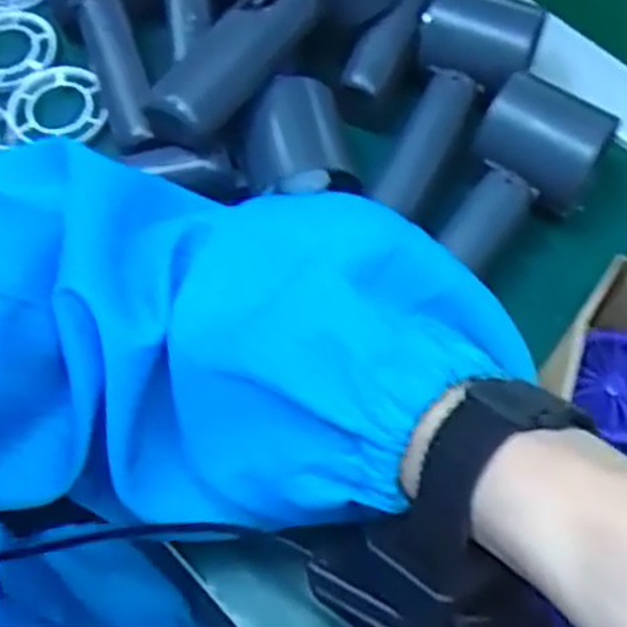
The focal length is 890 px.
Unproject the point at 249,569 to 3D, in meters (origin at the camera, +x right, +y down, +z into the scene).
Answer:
(-0.026, 0.106, 0.375)

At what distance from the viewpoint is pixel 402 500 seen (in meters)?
0.266

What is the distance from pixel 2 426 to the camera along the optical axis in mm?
304

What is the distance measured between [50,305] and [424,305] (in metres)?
0.125

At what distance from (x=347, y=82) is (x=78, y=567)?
309 millimetres

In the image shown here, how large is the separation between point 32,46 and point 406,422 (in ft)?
1.093

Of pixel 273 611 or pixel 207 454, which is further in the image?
pixel 273 611

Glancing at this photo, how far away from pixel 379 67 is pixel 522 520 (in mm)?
273

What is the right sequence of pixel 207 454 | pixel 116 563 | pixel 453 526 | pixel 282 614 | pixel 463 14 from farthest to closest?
pixel 116 563, pixel 463 14, pixel 282 614, pixel 207 454, pixel 453 526

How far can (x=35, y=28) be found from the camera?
1.563ft

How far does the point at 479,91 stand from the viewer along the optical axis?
0.422m

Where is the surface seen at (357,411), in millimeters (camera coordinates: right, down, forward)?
(13, 28, 255)

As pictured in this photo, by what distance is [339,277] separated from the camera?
0.280 metres

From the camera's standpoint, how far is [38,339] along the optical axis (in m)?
0.306

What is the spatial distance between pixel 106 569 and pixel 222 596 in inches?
6.54

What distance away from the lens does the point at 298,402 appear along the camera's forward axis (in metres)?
0.263

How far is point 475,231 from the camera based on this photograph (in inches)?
16.10

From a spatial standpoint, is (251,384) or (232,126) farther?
(232,126)

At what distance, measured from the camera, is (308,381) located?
0.260 meters

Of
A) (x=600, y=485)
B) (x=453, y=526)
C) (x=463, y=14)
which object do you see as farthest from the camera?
(x=463, y=14)

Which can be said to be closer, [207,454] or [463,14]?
[207,454]

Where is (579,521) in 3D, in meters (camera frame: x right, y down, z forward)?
(0.064, 0.050, 0.214)

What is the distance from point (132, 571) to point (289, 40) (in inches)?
12.20
